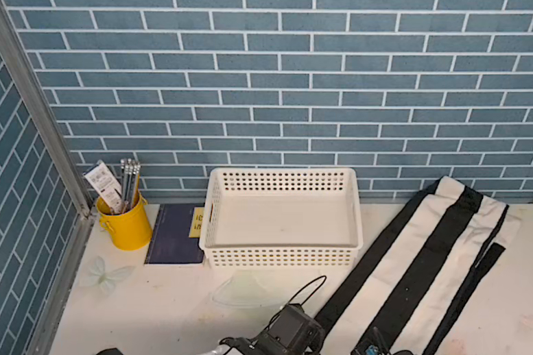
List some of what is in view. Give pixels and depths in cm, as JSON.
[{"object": "white plastic basket", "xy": [250, 216], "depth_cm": 120.3}, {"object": "white paper tag in cup", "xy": [100, 175], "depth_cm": 105.3}, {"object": "dark blue notebook", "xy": [172, 242], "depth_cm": 113.2}, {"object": "yellow pen cup", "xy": [131, 229], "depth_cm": 108.4}, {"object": "pens in cup", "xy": [129, 168], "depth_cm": 104.4}]
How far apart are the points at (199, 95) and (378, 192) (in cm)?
48.2
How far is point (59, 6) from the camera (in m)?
0.90
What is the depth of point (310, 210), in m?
1.22
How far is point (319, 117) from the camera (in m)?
1.08
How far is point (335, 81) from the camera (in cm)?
101.6
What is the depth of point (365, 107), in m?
1.06
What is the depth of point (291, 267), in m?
1.08
